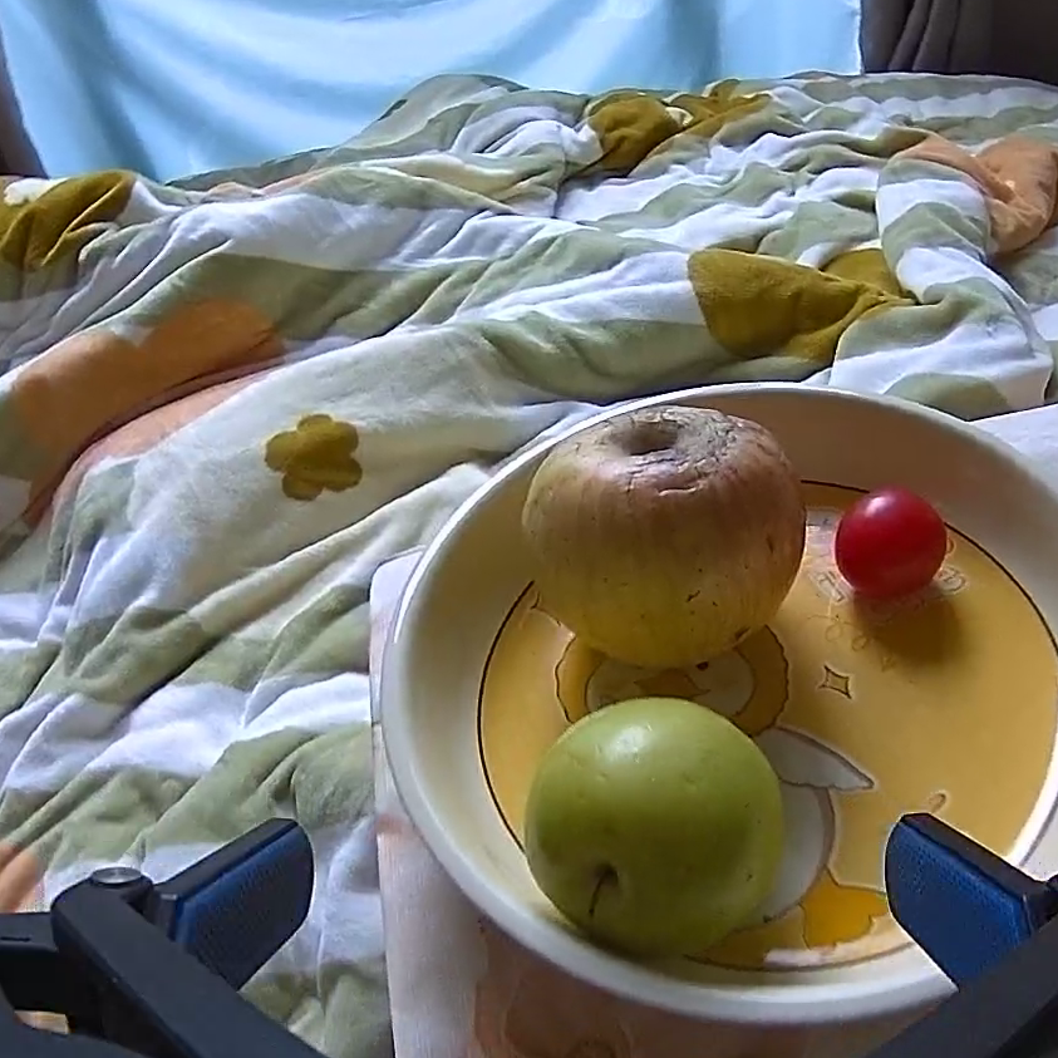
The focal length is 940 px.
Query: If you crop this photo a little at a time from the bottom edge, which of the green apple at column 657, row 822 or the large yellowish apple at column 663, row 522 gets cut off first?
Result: the green apple
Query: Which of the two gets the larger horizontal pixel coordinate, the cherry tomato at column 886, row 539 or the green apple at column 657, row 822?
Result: the cherry tomato
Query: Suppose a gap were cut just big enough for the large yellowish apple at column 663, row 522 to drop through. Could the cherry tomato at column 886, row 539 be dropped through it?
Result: yes
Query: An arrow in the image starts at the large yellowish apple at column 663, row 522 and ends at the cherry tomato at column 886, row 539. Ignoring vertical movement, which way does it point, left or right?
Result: right
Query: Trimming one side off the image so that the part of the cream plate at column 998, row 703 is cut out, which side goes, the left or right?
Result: right
